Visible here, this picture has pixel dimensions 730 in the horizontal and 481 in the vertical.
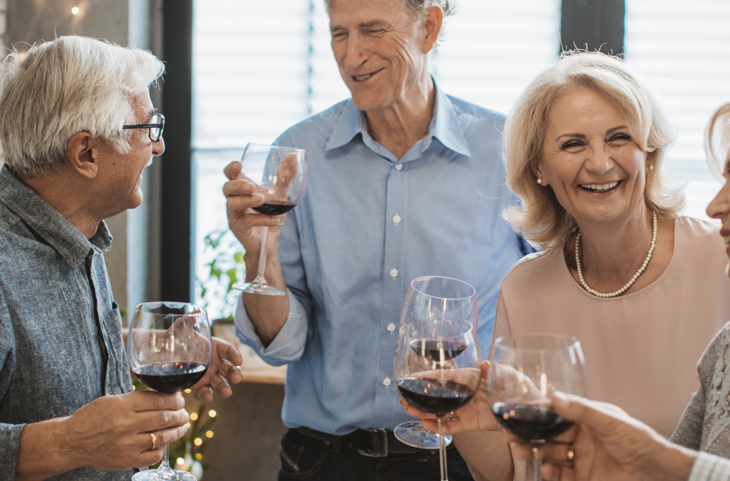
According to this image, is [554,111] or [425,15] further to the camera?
[425,15]

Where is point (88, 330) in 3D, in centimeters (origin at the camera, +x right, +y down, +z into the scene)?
(-55, 18, 146)

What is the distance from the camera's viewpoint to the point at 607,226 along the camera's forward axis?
5.25 feet

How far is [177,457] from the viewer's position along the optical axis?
2797 mm

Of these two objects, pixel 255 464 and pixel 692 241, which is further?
pixel 255 464

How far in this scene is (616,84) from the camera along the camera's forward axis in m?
1.59

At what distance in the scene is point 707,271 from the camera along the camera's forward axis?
62.1 inches

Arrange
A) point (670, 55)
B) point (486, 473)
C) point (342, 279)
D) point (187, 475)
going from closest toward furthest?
point (187, 475)
point (486, 473)
point (342, 279)
point (670, 55)

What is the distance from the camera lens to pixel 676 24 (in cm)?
299

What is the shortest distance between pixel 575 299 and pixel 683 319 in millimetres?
232

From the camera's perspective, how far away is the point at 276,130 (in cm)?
324

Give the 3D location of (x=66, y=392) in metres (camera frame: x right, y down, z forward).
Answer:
(-0.56, 0.28, 1.36)

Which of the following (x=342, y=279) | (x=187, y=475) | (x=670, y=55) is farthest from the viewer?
(x=670, y=55)

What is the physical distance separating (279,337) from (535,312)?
2.09 ft

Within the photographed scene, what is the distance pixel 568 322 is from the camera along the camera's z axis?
5.41 feet

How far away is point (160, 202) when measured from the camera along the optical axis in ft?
10.7

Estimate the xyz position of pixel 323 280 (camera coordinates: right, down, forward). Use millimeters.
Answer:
(-107, 104, 1896)

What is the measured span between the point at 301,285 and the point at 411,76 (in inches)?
24.7

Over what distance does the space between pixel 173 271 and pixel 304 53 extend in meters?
1.13

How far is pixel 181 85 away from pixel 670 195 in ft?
7.39

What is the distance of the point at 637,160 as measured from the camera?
5.21 ft

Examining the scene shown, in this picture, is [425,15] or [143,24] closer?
[425,15]

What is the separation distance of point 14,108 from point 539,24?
2.24 meters
